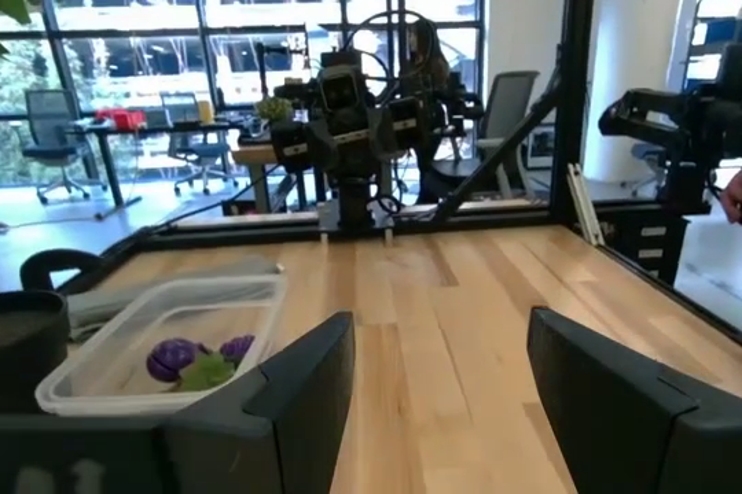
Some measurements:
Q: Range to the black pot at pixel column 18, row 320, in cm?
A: Maybe 34.4 centimetres.
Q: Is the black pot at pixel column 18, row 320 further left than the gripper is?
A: Yes
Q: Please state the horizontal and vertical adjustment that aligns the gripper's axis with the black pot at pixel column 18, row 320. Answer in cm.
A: Move 30.7 centimetres left and 11.3 centimetres down.
